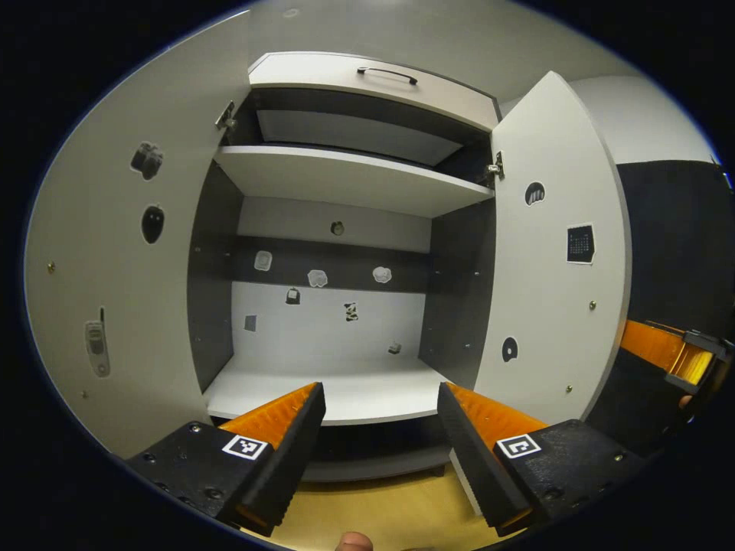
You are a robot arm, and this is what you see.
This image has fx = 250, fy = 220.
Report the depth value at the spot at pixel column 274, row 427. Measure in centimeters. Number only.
8.8
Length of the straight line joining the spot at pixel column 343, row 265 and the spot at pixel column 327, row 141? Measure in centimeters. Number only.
36.2
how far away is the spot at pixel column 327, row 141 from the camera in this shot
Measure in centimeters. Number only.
52.9
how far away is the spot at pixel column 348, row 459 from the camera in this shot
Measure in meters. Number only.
0.369
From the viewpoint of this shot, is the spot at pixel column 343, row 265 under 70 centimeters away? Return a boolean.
True
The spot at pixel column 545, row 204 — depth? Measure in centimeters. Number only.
25.9
